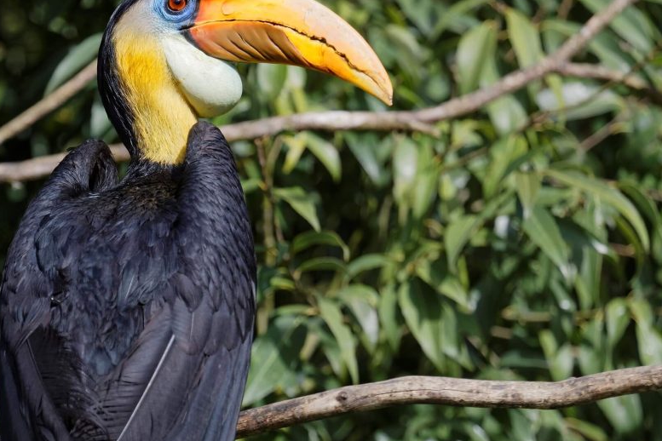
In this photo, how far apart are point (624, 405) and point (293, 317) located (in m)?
1.33

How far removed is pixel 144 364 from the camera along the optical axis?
5.12 m

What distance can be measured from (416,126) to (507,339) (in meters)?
1.19

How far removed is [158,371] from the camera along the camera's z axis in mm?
5139

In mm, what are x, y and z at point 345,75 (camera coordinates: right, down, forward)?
(42, -425, 6463)

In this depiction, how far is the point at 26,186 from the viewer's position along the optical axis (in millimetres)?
8933

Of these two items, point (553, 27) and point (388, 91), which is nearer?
point (388, 91)

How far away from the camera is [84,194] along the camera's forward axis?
636cm

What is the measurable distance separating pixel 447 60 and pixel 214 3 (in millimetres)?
2661

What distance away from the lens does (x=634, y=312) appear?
771cm

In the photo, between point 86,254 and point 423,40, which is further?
point 423,40

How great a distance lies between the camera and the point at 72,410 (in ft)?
16.6

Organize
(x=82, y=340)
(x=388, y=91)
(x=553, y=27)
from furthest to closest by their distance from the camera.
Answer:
1. (x=553, y=27)
2. (x=388, y=91)
3. (x=82, y=340)

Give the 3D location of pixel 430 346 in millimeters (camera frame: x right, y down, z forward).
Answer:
(328, 416, 7264)

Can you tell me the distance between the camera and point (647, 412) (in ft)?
26.9

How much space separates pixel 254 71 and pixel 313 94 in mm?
509

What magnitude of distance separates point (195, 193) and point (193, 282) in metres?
0.39

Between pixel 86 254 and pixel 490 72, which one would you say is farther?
pixel 490 72

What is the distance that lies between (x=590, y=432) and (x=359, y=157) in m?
1.32

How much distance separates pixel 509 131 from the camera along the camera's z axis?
26.5 feet

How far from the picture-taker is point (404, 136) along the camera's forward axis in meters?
8.06

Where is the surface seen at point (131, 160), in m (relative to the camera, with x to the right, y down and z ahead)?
(-0.62, -0.19, 6.89)

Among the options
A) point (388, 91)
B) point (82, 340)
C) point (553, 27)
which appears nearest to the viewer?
point (82, 340)
